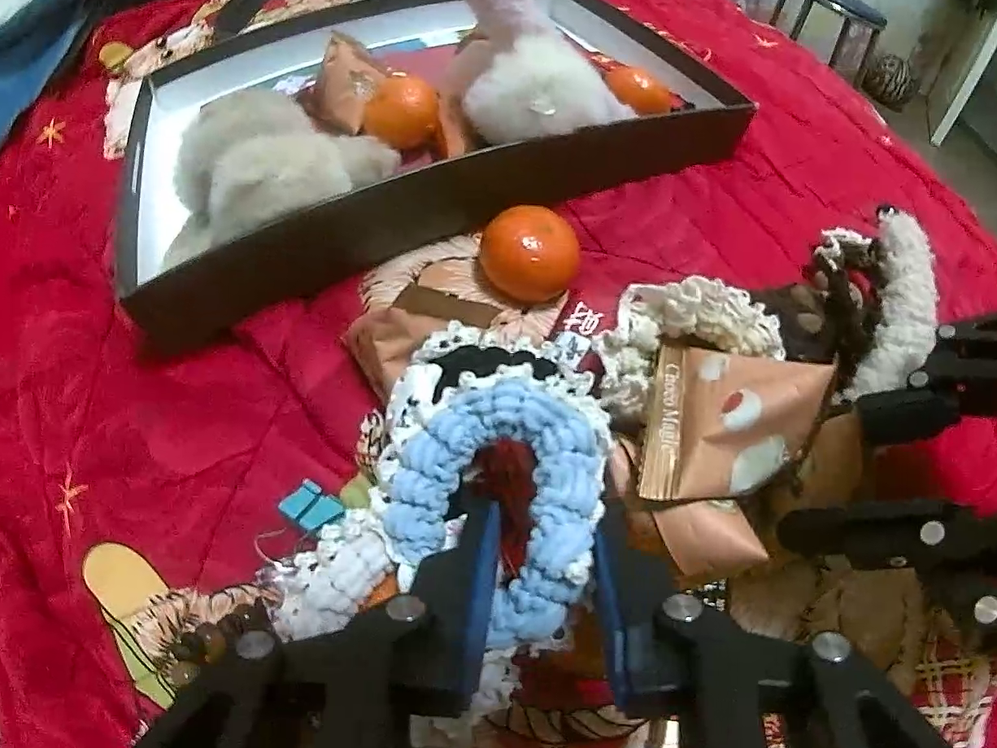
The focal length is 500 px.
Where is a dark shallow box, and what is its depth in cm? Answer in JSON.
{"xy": [418, 223], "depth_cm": 17.4}
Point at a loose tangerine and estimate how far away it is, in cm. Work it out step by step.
Pixel: (529, 250)
Edge pixels: (479, 257), (581, 257)
Size in the image = 581 - 479 = 102 px
Actual size ≈ 3.6 cm
Depth = focal length * actual size / size in the image = 500 * 3.6 / 102 = 17.6 cm
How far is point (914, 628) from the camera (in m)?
0.124
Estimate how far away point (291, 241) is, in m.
0.145
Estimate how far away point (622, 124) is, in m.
0.188
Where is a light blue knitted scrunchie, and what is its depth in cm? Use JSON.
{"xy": [498, 483], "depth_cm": 11.6}
